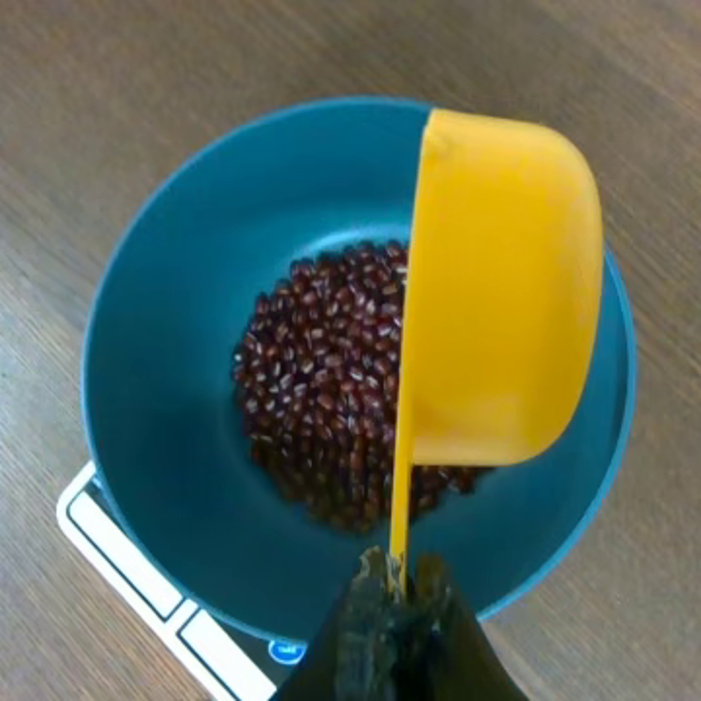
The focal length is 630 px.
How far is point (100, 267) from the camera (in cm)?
31.3
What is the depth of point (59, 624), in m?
0.285
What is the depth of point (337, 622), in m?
0.069
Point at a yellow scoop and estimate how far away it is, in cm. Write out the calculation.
Location: (503, 271)
Endpoints: (402, 348), (586, 366)
Size in pixels = sqrt((586 - 402)**2 + (366 - 348)**2) = 185 px
Physical size ~ 2.8 cm
Depth = focal length * physical size / size in pixels = 630 * 2.8 / 185 = 9.5 cm
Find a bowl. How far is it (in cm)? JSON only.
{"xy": [295, 191], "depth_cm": 23.5}
